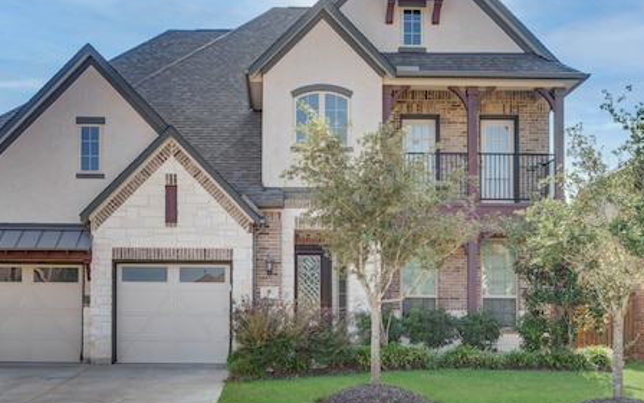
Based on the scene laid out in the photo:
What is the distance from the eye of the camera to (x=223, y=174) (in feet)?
71.5

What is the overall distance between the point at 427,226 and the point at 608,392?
432cm

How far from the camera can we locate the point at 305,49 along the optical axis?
2131 centimetres

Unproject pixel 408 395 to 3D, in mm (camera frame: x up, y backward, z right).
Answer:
(-3075, -14339, 1383)

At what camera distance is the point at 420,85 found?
21.7 meters

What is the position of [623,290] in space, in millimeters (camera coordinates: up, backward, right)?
(-1302, -13299, 4437)

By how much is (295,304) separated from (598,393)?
6474 millimetres

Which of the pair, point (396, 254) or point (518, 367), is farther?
point (518, 367)

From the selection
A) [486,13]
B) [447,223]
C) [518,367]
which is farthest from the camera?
[486,13]

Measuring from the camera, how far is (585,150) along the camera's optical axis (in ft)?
44.5

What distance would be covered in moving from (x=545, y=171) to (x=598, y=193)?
8620 mm

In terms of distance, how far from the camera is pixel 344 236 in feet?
48.7

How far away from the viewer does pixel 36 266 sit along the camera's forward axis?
67.2ft

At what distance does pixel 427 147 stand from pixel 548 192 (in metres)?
3.13

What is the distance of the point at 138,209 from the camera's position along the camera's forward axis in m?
19.8

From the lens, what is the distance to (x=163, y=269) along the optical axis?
20.2 metres

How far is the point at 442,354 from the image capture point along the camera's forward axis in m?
19.0

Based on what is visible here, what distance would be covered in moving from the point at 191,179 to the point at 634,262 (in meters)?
10.1

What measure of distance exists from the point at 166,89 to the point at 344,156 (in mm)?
10831

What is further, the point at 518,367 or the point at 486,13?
the point at 486,13

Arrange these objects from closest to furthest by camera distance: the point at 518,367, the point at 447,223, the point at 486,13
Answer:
the point at 447,223
the point at 518,367
the point at 486,13

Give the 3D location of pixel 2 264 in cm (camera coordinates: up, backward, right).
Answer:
(-142, -2041, -725)

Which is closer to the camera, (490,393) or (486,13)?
(490,393)
